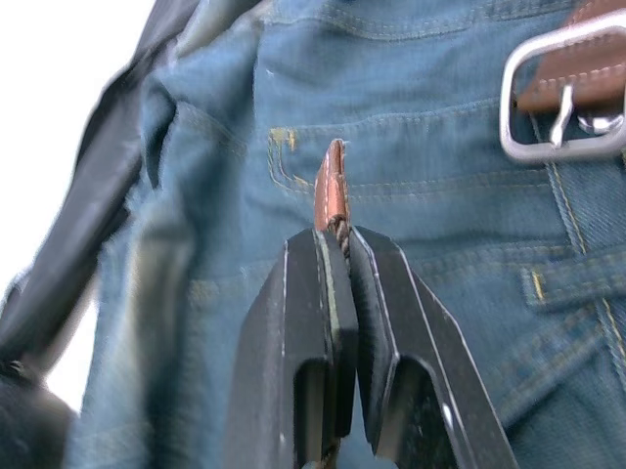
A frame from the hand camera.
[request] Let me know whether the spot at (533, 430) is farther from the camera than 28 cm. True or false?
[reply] false
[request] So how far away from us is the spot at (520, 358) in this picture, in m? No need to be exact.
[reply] 0.13
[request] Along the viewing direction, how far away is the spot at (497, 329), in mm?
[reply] 138
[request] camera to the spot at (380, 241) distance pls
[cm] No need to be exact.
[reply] 8
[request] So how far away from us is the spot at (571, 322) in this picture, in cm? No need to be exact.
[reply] 12
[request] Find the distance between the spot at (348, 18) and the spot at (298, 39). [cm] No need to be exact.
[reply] 3
